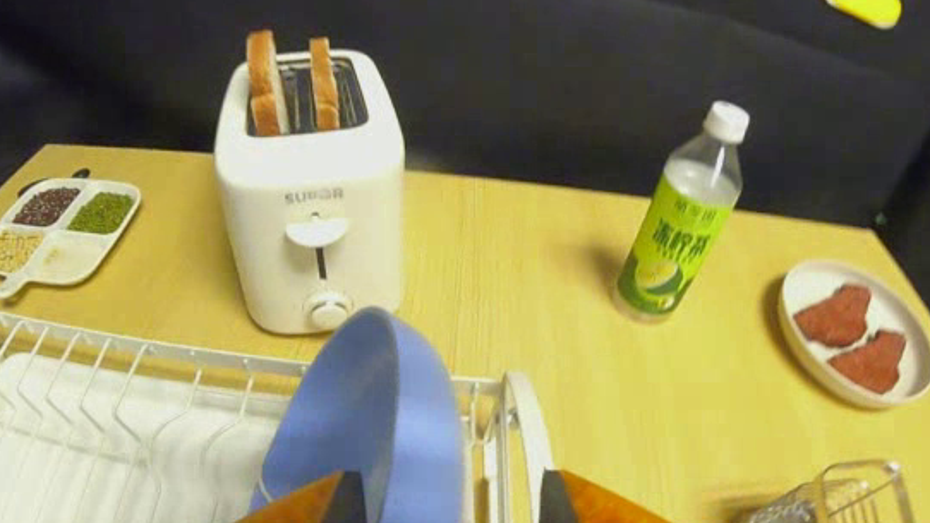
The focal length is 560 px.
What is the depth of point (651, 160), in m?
0.669
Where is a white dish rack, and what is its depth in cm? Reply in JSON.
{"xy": [42, 455], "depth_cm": 27.1}
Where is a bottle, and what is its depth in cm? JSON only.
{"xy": [682, 222], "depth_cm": 38.5}
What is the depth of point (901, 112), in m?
0.649
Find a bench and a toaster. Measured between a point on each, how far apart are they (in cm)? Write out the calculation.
Bench: at (560, 299), depth ≈ 47.5 cm
Toaster: at (313, 196), depth ≈ 31.2 cm
Gap across the image ≈ 18.6 cm
Depth gap = 47.5 - 31.2 = 16.3 cm
Straight-line distance = √(gap across the image² + depth gap²) = √(18.6² + 16.3²) = 24.7 cm
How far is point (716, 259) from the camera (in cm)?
55.1
